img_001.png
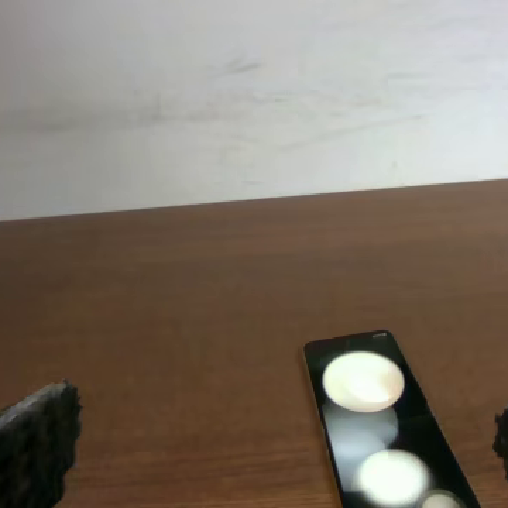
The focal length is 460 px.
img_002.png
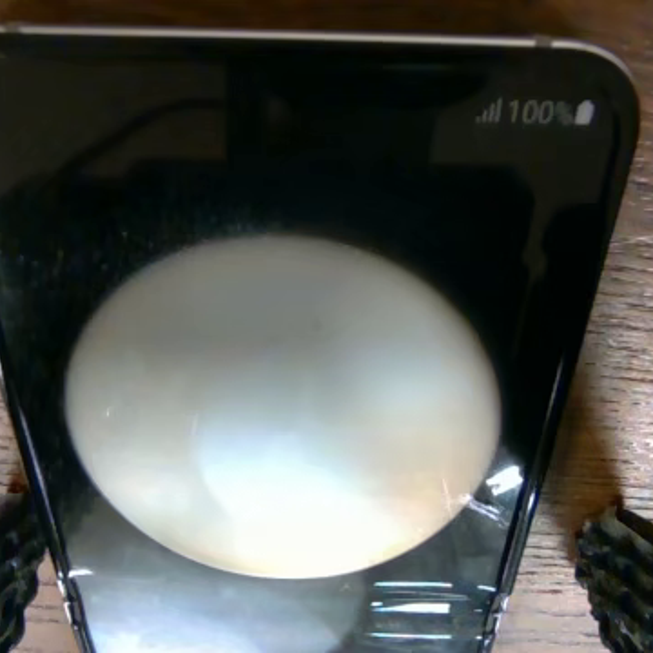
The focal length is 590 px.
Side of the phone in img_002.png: left.
